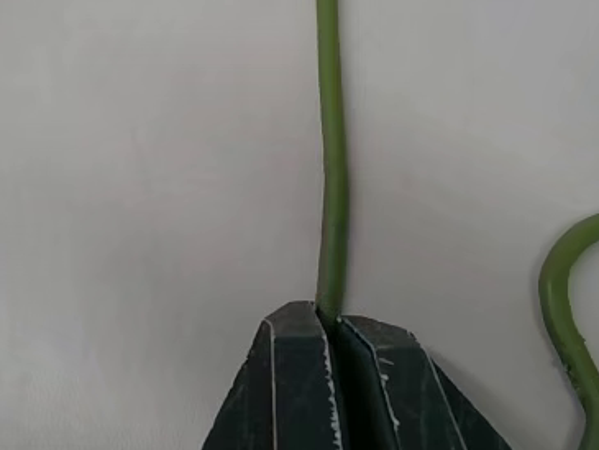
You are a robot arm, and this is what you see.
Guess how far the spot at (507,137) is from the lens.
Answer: 118 mm
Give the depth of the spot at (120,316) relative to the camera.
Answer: 106 mm
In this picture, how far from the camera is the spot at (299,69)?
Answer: 124 mm
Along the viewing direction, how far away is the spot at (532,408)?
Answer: 95 mm
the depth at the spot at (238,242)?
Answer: 111 mm
